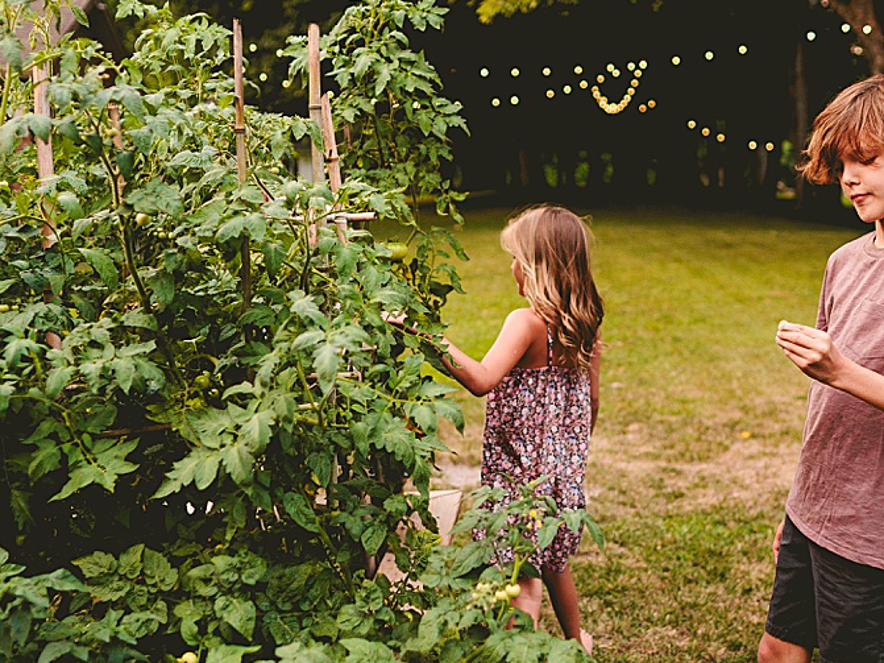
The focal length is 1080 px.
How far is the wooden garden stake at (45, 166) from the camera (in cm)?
202.7
